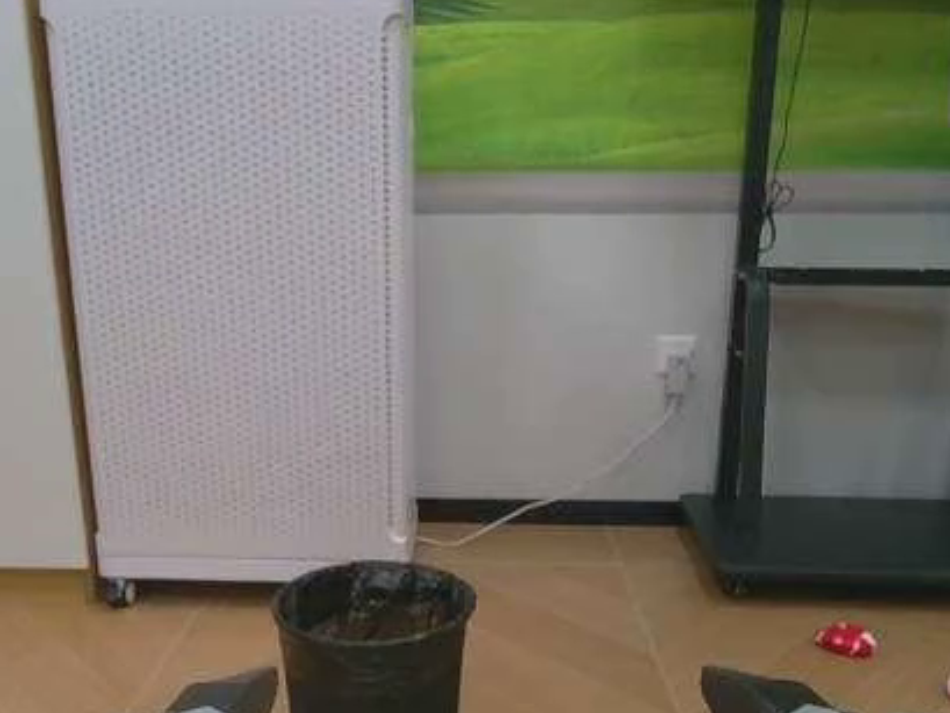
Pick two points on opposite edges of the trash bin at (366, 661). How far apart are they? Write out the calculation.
Real size ≈ 20.1 cm
Opposite edges: (282, 661), (461, 661)
Size in pixels = 461 - 282 = 179 px
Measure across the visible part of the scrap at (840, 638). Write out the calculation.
Real size ≈ 9.8 cm
Opposite edges: (816, 635), (878, 644)
Size in pixels = √((878 - 816)² + (644 - 635)²) = 63 px
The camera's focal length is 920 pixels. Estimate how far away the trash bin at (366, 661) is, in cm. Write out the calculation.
Distance from the camera = focal length · real size / size in pixels = 920 · 20.1 / 179 = 103.3 cm
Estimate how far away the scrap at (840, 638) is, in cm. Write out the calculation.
Distance from the camera = focal length · real size / size in pixels = 920 · 9.8 / 63 = 143.1 cm
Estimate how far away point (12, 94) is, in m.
1.430
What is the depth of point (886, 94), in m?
1.834
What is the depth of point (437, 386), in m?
2.047
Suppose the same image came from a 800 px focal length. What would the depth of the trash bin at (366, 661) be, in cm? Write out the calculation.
Distance from the camera = focal length · real size / size in pixels = 800 · 20.1 / 179 = 89.8 cm
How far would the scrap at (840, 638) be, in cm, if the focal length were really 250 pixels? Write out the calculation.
Distance from the camera = focal length · real size / size in pixels = 250 · 9.8 / 63 = 38.9 cm
